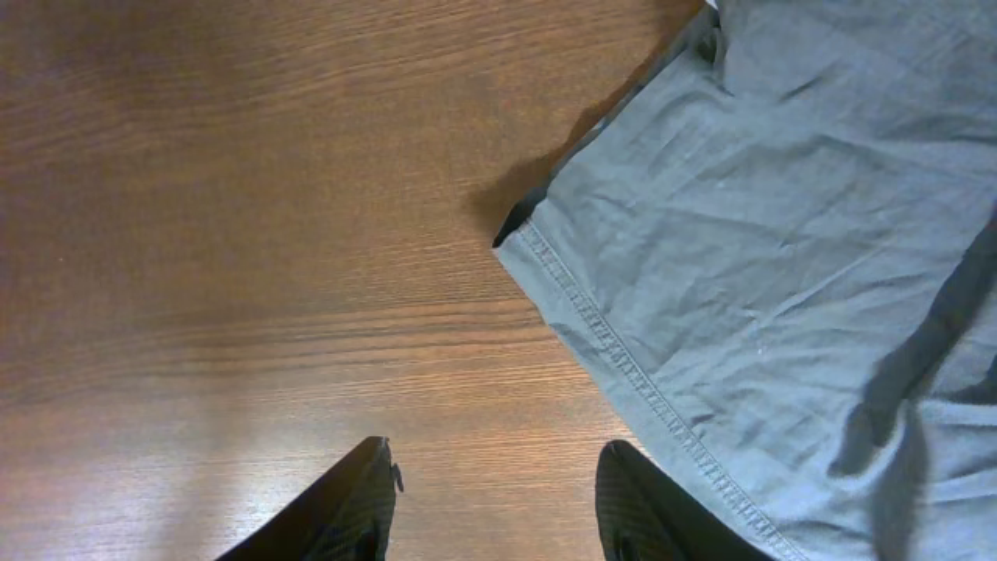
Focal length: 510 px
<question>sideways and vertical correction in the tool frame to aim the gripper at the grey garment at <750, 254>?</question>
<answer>It's 14.8 centimetres to the right and 3.8 centimetres down in the gripper's frame.</answer>
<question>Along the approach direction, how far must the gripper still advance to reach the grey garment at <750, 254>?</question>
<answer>It's 20.3 centimetres.</answer>
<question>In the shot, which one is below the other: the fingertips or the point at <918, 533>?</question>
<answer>In the shot, the point at <918, 533> is below the fingertips.</answer>
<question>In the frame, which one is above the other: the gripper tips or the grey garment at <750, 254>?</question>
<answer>In the frame, the grey garment at <750, 254> is above the gripper tips.</answer>
